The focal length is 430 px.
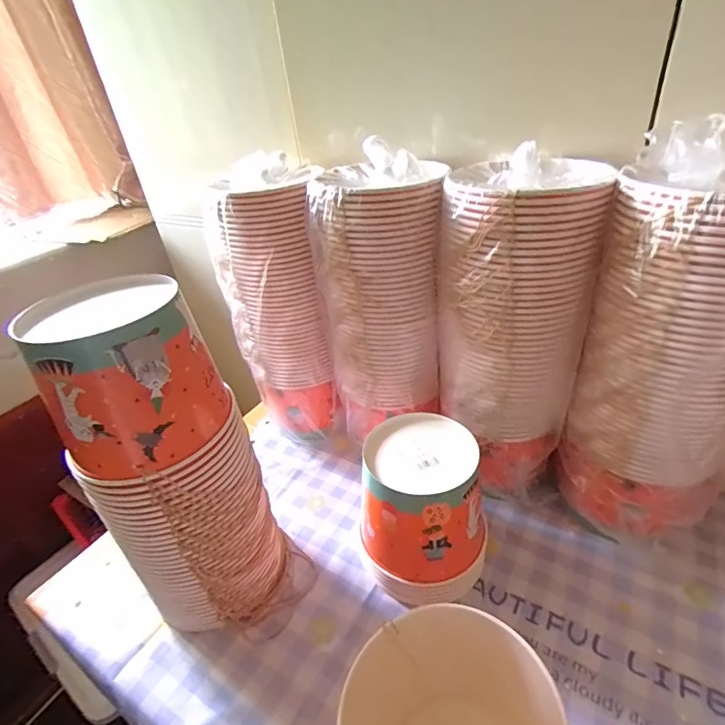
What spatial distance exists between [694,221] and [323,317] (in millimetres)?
433

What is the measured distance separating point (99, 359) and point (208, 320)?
1101 mm

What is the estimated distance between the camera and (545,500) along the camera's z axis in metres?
0.626

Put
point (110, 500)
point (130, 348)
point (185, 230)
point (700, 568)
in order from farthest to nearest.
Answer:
1. point (185, 230)
2. point (700, 568)
3. point (110, 500)
4. point (130, 348)

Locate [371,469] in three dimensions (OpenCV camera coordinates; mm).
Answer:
(10, 120, 480)

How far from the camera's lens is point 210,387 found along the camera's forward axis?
0.410 meters

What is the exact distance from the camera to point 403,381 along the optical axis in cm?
59.5

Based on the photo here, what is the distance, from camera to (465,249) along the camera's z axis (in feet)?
1.468

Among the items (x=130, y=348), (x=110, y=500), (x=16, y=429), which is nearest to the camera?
(x=130, y=348)

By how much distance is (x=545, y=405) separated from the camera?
51.9 centimetres

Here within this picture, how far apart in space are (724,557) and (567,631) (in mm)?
242

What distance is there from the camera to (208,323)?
1388 mm

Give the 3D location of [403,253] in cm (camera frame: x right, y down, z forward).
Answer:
(4.8, -12.9, 50.8)

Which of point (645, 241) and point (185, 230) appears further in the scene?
point (185, 230)

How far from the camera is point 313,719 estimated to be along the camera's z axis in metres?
0.430

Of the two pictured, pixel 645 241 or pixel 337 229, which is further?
pixel 337 229

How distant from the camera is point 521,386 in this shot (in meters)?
0.510

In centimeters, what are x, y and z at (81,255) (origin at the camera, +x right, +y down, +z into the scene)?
(-52.4, -20.0, 80.2)

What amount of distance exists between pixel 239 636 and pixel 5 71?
1918mm

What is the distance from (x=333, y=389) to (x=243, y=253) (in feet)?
0.864

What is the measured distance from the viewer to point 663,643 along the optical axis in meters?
0.459

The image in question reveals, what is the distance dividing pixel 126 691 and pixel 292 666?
7.14 inches

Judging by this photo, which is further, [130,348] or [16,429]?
[16,429]
